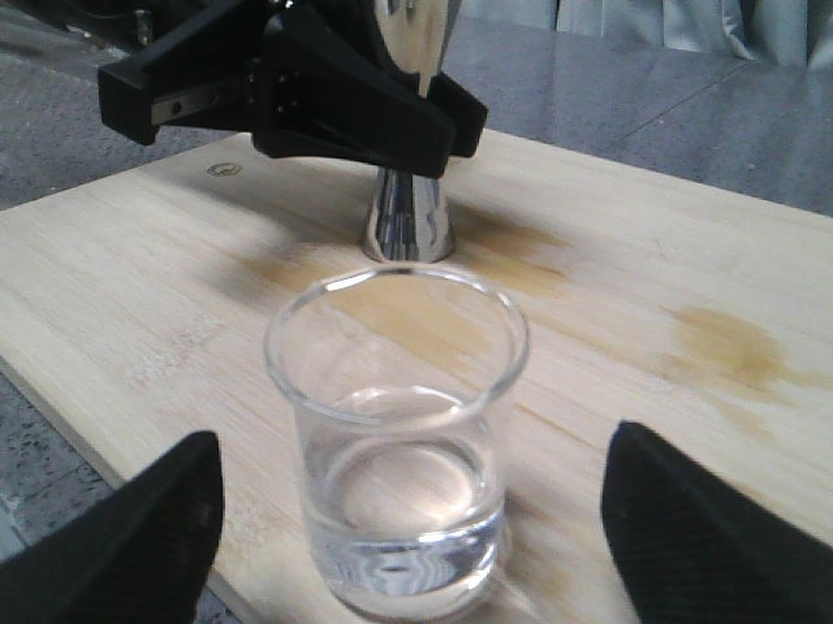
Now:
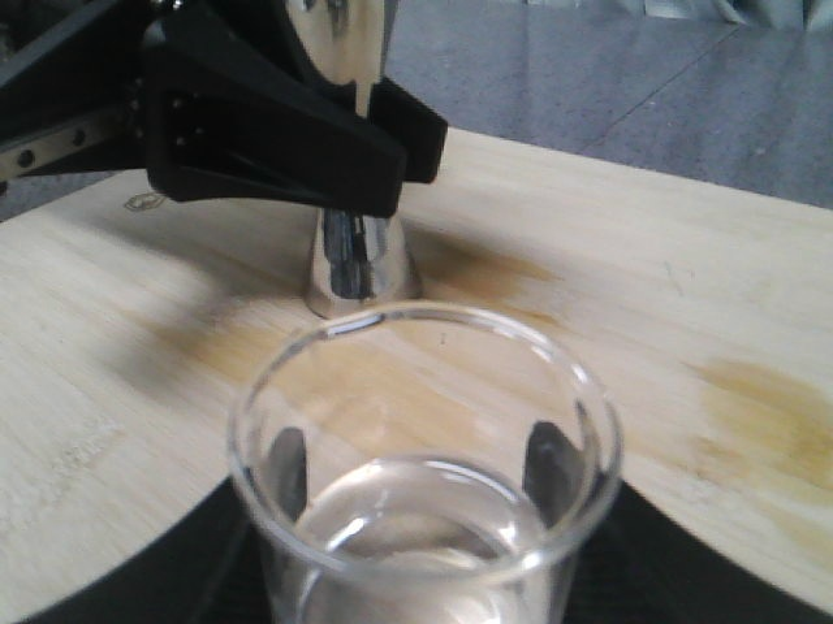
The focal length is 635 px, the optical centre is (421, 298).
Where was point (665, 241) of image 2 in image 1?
[658, 223]
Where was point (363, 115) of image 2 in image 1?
[424, 95]
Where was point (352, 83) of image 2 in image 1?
[417, 73]
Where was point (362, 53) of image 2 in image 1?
[429, 49]
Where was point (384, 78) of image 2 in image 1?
[440, 73]
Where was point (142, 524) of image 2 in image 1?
[245, 383]
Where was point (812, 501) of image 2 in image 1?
[747, 397]
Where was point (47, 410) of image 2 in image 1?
[163, 308]
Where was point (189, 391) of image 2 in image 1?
[273, 303]
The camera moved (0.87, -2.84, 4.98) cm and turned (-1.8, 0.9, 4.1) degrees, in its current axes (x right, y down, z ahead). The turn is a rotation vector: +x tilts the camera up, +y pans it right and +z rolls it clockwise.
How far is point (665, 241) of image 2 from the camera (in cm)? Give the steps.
Same point in image 1: (658, 223)
Lens distortion: small
Without the rotation = (658, 223) rotated by (1.8, -0.9, -4.1) degrees = (641, 187)
Disparity in y = 187 - 241 = -54 px
Pixels from centre = 187 - 298 = -111 px
Depth = (focal length * move down - pixels from centre * move ahead) / disparity = (635 * (-2.84) - (-111) * 4.98) / (-54) = (-1803.4 - (-552.78)) / (-54) = -1250.62 / (-54) = 23.2 cm
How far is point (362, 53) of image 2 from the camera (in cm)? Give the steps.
Same point in image 1: (429, 49)
Lens distortion: small
Without the rotation = (429, 49) rotated by (1.8, -0.9, -4.1) degrees = (400, 26)
Disparity in x = 400 - 362 = 38 px
Pixels from centre = 400 - 421 = -21 px
Depth = (focal length * move right - pixels from centre * move ahead) / disparity = (635 * 0.87 - (-21) * 4.98) / 38 = (552.45 - (-104.58)) / 38 = 657.03 / 38 = 17.3 cm
